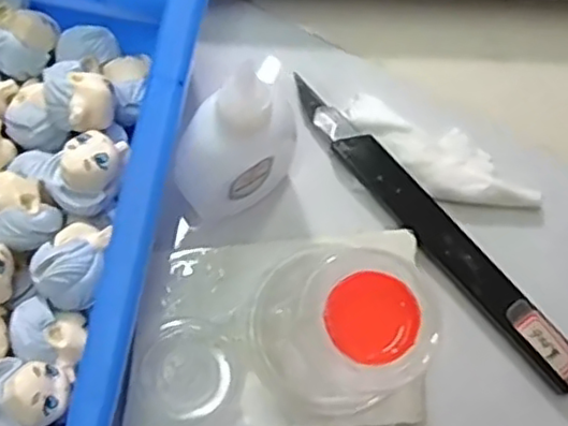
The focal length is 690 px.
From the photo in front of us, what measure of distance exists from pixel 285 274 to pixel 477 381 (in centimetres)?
8.1

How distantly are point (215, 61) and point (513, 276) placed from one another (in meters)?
0.141

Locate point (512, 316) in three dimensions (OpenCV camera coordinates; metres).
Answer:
(0.082, 0.038, 0.262)

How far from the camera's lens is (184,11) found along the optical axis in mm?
215

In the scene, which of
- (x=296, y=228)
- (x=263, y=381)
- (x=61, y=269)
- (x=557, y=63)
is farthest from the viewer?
(x=557, y=63)

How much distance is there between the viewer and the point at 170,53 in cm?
21.2

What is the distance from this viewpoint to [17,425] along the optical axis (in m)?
0.197

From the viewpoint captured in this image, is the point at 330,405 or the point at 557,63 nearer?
the point at 330,405

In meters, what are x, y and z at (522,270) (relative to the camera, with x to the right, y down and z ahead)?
(0.088, 0.022, 0.270)

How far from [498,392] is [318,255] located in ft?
0.273

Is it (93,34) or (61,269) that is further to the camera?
(93,34)

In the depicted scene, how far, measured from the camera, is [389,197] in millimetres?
267

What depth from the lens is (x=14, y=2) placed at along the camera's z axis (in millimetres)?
250

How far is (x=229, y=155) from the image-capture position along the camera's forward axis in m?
0.208

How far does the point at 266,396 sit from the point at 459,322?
7.9 centimetres

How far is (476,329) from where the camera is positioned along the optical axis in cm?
26.8

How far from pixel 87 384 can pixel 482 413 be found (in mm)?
148

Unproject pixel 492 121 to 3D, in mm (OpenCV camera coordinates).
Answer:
(80, -36, 283)

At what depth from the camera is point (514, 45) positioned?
0.297 metres

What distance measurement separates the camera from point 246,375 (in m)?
0.244

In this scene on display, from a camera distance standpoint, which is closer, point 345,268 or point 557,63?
point 345,268

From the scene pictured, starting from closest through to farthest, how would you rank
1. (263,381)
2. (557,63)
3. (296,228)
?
(263,381) < (296,228) < (557,63)

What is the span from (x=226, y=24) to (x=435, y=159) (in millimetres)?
100
